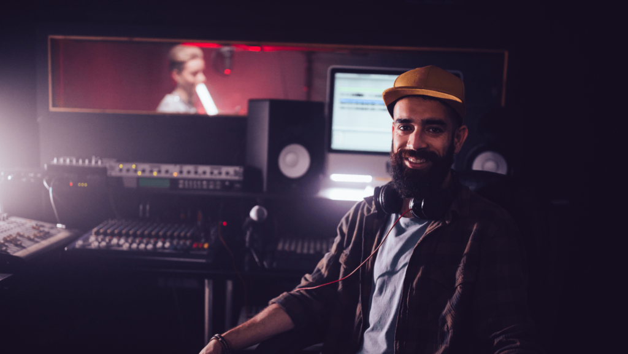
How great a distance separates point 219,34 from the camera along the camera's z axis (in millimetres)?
1731

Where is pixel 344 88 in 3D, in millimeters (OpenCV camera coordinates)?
(131, -372, 1625)

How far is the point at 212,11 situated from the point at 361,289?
1.38 metres

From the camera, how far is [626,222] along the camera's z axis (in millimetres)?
1551

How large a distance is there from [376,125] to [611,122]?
3.16 ft

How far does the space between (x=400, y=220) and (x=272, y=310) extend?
1.42 ft

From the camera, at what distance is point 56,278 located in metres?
1.32

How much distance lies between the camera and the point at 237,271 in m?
1.29

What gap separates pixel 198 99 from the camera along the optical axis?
14.1 ft

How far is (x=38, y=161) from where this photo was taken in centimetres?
186

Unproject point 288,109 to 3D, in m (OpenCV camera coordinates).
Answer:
(-0.10, -0.26, 1.51)

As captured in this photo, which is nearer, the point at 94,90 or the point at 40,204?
the point at 40,204

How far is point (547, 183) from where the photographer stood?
1804 mm

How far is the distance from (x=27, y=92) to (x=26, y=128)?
172mm

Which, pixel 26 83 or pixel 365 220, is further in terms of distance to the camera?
pixel 26 83

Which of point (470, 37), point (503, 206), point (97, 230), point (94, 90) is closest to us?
point (503, 206)

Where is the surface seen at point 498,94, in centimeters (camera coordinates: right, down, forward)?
(87, -39, 182)

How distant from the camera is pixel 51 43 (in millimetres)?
1756

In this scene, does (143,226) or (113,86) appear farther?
(113,86)

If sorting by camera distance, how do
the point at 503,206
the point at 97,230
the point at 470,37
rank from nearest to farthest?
the point at 503,206 → the point at 97,230 → the point at 470,37

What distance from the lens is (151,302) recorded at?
2.09 meters

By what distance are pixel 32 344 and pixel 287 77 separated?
13.1 feet

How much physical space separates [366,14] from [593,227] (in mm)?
1343
